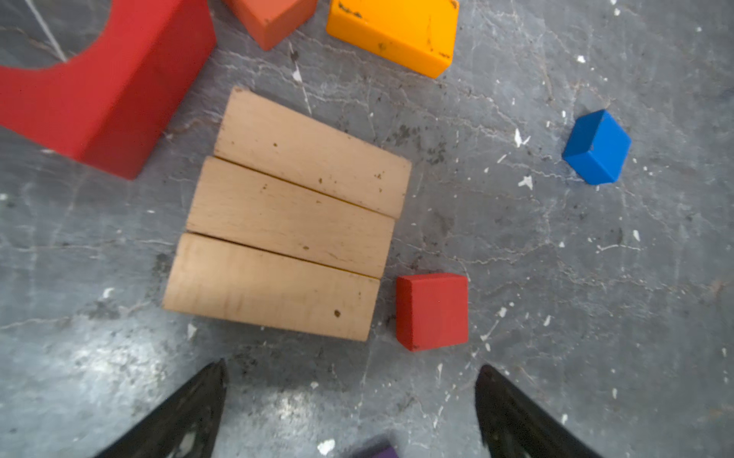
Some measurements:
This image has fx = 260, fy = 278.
Input: If the picture were mirrored vertically, on which side of the blue cube located at (597, 146) would the red cube located at (432, 311) show up, left or right?
A: right B: left
Output: B: left
Input: To approach the red cube located at (432, 311) from the side facing the blue cube located at (597, 146), do I come in from the right or left, in the camera view?
A: right B: left
Output: A: right
Input: A scanner reads this picture one horizontal line at a time, beginning with the top line. Which of the blue cube located at (597, 146) or the red cube located at (432, 311) does it reach first?
A: the red cube B: the blue cube
Output: B: the blue cube
